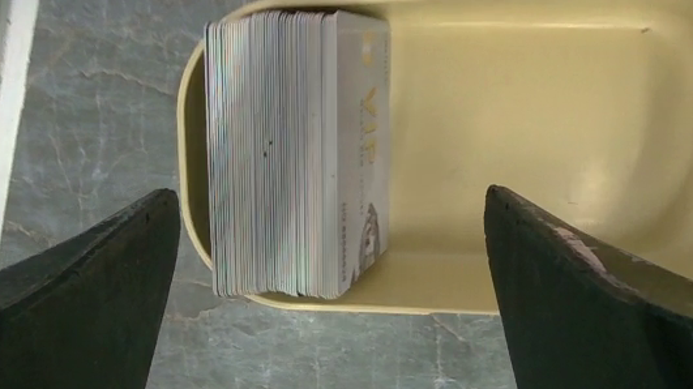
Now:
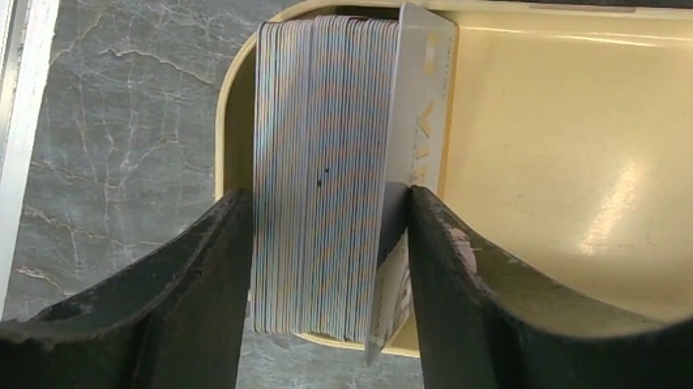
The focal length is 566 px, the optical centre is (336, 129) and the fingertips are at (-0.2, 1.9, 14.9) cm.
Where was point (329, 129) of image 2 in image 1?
[271, 106]
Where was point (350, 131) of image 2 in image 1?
[289, 106]
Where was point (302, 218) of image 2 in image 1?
[252, 187]
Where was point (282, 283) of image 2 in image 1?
[239, 250]
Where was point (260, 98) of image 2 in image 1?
[209, 86]
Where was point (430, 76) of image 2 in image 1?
[368, 67]
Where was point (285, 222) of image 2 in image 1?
[237, 193]
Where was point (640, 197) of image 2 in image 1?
[557, 162]
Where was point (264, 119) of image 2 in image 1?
[213, 103]
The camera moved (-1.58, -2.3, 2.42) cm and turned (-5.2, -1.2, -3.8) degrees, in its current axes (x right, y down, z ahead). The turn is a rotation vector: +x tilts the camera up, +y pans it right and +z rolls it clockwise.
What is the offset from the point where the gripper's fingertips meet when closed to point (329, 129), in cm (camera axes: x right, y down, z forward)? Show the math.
Same point in image 1: (271, 106)
Lens distortion: small
Without the rotation = (271, 106) rotated by (5.2, 1.2, 3.8) degrees = (286, 50)
Parallax in y = 50 − 129 = -79 px
Pixels from centre = 50 − 129 = -79 px
Depth = (focal length × move down − pixels from centre × move ahead) ÷ parallax = (566 × (-2.3) − (-79) × 2.42) ÷ (-79) = (-1301.8 − (-191.18)) ÷ (-79) = -1110.62 ÷ (-79) = 14.1 cm
Right of the camera = (x − centre x) × depth ÷ focal length = (329 − 336) × 14.1 ÷ 566 = -0.2 cm
Down from the camera = (y − centre y) × depth ÷ focal length = (129 − 129) × 14.1 ÷ 566 = 0.0 cm
From the fingertips = (right, down, depth) − fingertips = (-0.2, 0.0, 14.1) − (-0.2, 1.9, 14.9) = (0.0, -1.9, -0.8) cm
Is that point where the fingertips would close? no
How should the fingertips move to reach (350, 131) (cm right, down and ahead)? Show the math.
Same point in image 1: (289, 106)
Lens distortion: small
Without the rotation = (289, 106) rotated by (5.2, 1.2, 3.8) degrees = (304, 52)
Parallax in y = 52 − 131 = -79 px
Pixels from centre = 52 − 129 = -77 px
Depth = (focal length × move down − pixels from centre × move ahead) ÷ parallax = (566 × (-2.3) − (-77) × 2.42) ÷ (-79) = (-1301.8 − (-186.34)) ÷ (-79) = -1115.46 ÷ (-79) = 14.1 cm
Right of the camera = (x − centre x) × depth ÷ focal length = (350 − 336) × 14.1 ÷ 566 = 0.3 cm
Down from the camera = (y − centre y) × depth ÷ focal length = (131 − 129) × 14.1 ÷ 566 = 0.0 cm
From the fingertips = (right, down, depth) − fingertips = (0.3, 0.0, 14.1) − (-0.2, 1.9, 14.9) = (0.5, -1.9, -0.8) cm
Is that point where the fingertips would close? maybe
